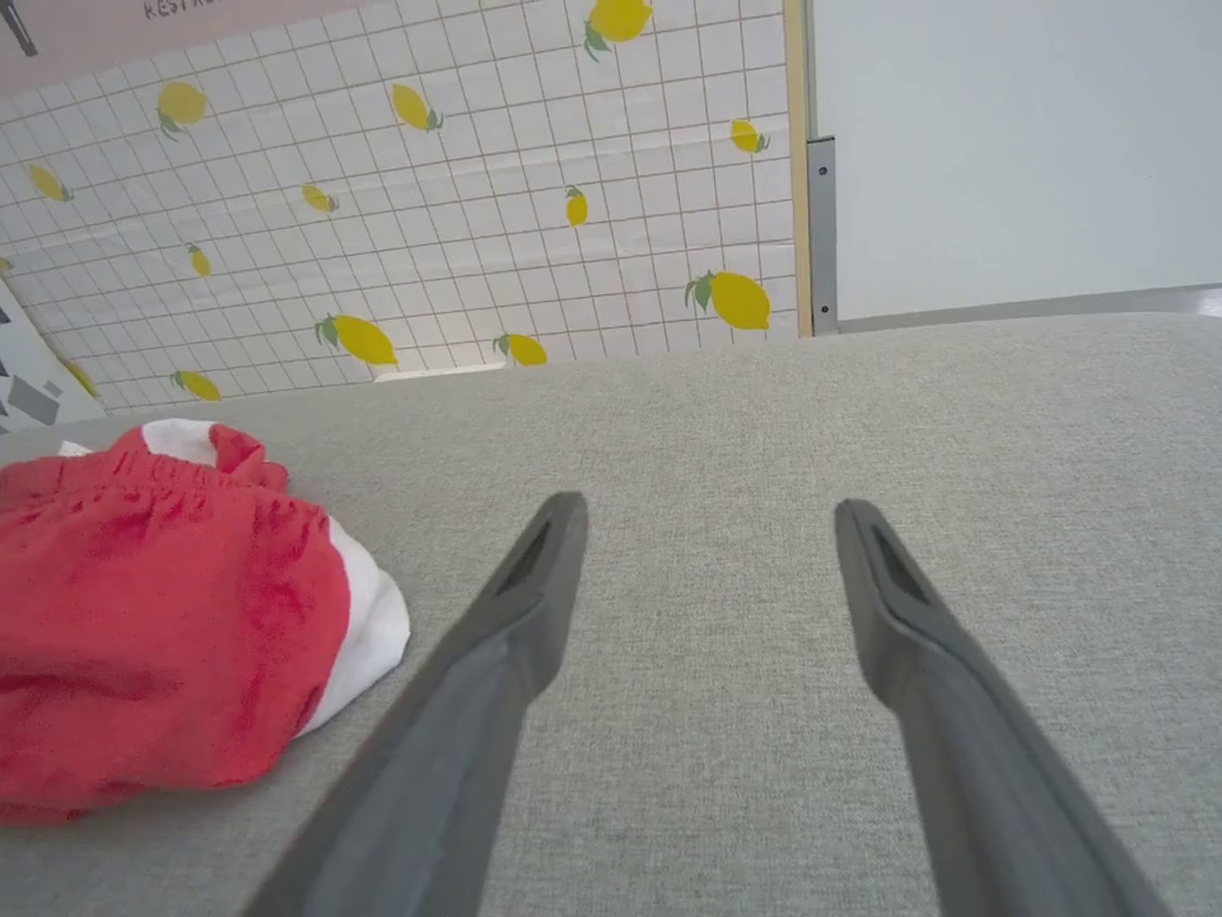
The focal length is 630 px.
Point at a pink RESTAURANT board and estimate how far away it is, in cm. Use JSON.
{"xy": [322, 240], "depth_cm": 88.1}
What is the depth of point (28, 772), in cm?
15.8
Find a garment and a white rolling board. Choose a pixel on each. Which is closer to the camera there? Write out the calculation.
Garment: pixel (169, 613), depth ≈ 17.8 cm
White rolling board: pixel (1125, 144), depth ≈ 89.5 cm
Depths: 17.8 < 89.5
Closer: garment
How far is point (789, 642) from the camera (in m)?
0.210
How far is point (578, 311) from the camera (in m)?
0.915
